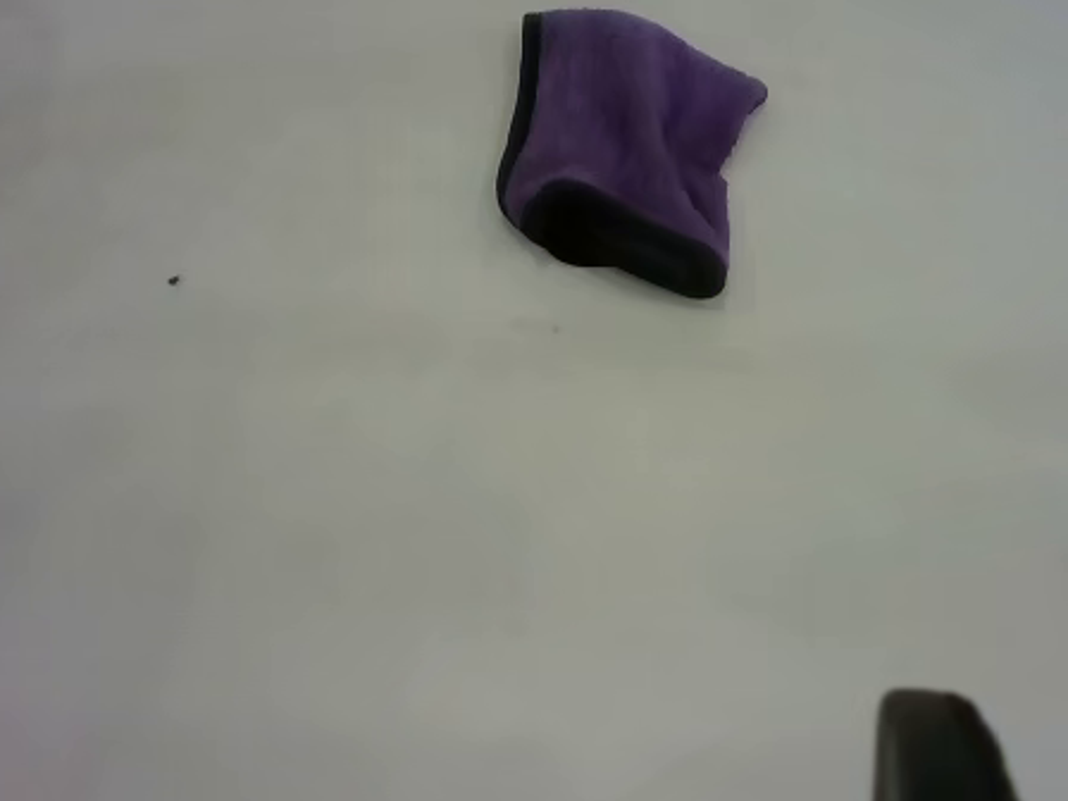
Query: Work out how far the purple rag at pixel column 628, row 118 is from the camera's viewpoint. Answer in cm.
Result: Roughly 58.8 centimetres.
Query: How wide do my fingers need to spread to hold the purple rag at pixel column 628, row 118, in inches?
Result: Roughly 3.4 inches.
